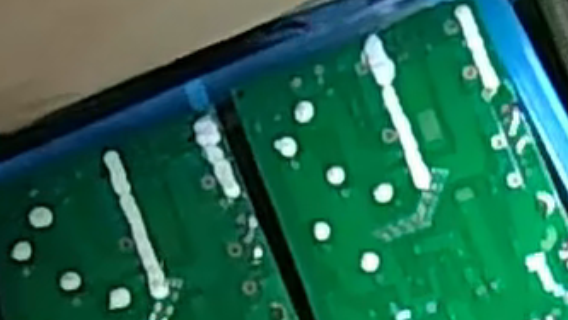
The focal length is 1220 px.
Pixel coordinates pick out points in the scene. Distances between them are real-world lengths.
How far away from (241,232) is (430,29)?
0.471 ft

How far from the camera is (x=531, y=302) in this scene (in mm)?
612

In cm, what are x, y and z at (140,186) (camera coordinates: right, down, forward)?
(-7.4, 1.4, 63.8)

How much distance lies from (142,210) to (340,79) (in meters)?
0.12

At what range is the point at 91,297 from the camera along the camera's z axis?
0.62 m

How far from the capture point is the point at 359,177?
2.074 ft

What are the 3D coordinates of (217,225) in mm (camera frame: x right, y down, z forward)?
(-34, 34, 629)

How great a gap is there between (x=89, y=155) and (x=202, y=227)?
72 millimetres

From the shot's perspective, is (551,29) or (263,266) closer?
(263,266)

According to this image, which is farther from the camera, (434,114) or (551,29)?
(551,29)

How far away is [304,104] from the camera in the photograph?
640 millimetres

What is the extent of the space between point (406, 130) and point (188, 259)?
13.1 cm

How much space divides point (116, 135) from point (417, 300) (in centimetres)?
17.9

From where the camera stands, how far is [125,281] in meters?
0.62

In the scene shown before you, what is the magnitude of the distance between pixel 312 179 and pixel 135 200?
9.2 cm

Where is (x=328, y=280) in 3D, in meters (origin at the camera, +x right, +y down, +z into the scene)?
(0.023, 0.062, 0.626)

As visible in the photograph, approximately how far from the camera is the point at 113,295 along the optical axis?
0.62 metres

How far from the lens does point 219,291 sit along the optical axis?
619 mm

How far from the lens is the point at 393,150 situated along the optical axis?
633 millimetres

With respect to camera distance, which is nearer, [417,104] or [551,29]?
[417,104]

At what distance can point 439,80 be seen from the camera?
631 millimetres
